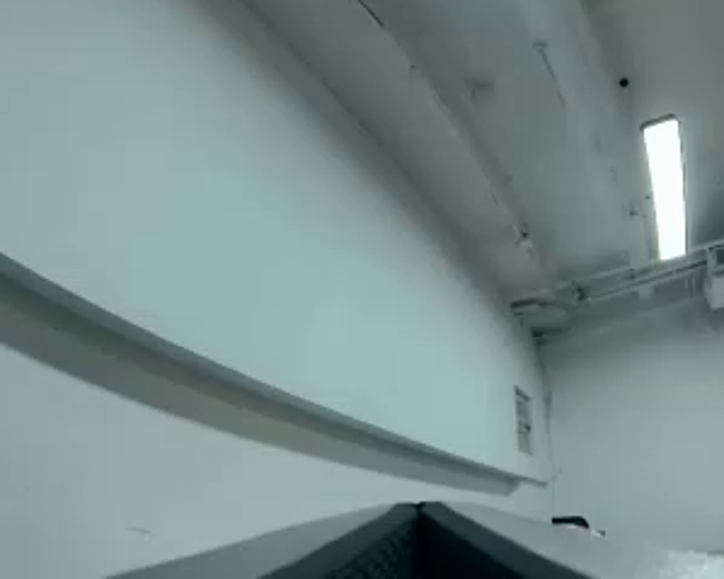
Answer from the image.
the point at (x=231, y=466) depth estimate - 1.1 meters.
measured distance the point at (x=434, y=316) to the point at (x=487, y=371) - 0.7 meters.
the point at (x=587, y=379) z-depth - 3.2 meters.
camera depth of the point at (x=560, y=231) - 2.7 meters.
